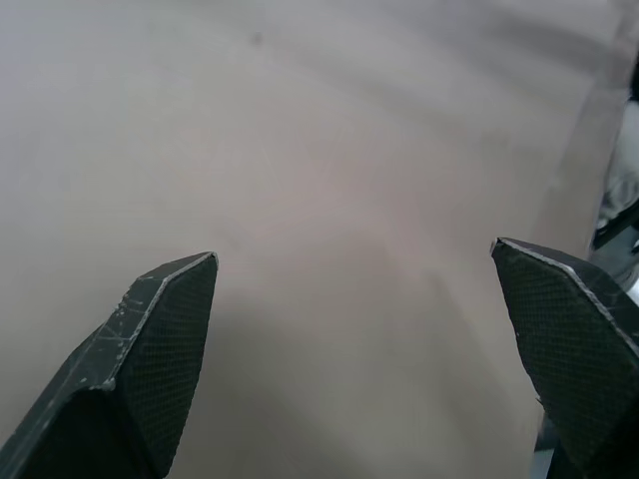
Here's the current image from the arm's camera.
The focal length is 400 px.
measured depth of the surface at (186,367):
0.08 meters
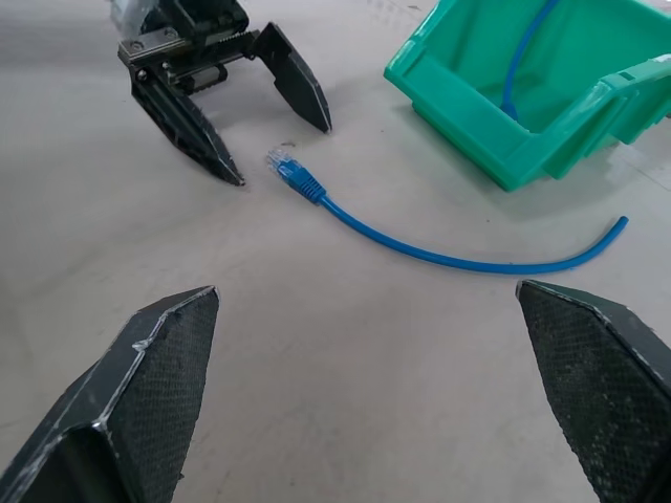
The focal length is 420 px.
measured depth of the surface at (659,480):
0.06 meters
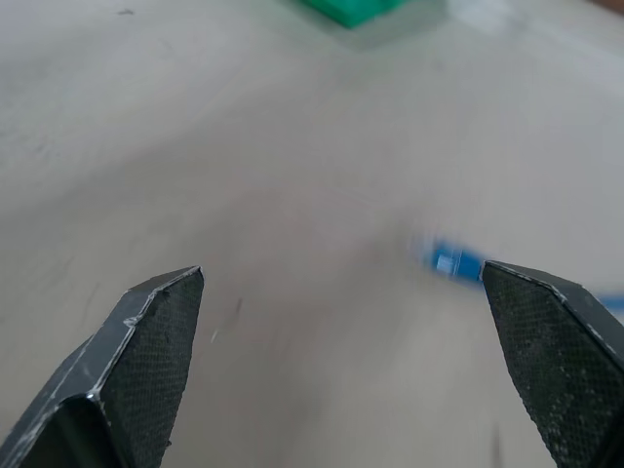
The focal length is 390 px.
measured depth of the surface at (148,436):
0.07 meters
